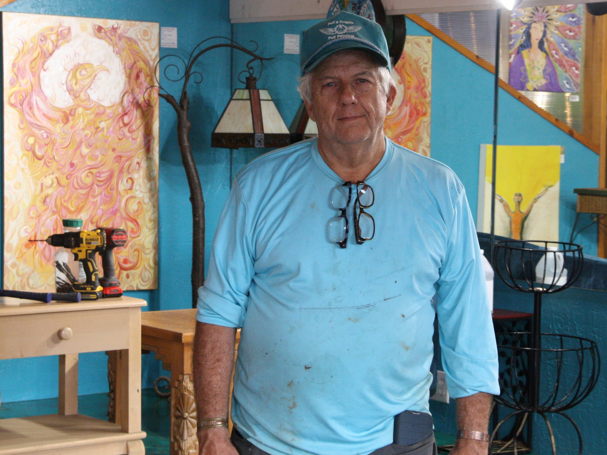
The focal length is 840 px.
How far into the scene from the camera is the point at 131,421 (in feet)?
9.88

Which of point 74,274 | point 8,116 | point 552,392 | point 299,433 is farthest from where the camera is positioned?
point 8,116

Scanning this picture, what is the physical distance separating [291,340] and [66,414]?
6.19ft

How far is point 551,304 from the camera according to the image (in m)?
4.25

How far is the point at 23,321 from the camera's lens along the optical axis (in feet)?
9.24

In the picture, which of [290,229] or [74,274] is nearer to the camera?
[290,229]

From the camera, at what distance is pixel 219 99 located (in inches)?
225

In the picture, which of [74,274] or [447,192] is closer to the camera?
[447,192]

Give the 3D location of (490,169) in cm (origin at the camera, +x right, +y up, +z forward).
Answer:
(101, 31, 449)

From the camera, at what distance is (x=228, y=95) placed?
5.76 meters

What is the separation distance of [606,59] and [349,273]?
2.68m

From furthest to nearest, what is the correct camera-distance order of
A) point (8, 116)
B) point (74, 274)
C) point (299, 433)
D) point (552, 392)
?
point (8, 116) > point (552, 392) > point (74, 274) > point (299, 433)

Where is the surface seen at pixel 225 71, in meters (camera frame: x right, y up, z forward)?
(-0.53, 1.07, 5.74)

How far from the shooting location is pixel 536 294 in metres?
3.80

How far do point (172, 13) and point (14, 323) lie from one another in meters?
3.25

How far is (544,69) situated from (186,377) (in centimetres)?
239

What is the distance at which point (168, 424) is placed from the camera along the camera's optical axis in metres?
4.73

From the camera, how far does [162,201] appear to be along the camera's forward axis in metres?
5.58

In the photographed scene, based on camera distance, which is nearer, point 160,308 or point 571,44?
point 571,44

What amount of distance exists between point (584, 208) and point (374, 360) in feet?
8.60

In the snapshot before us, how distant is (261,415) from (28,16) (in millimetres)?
3983

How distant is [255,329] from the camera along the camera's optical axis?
1.78 metres

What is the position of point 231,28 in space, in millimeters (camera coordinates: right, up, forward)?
(-495, 1370, 5788)
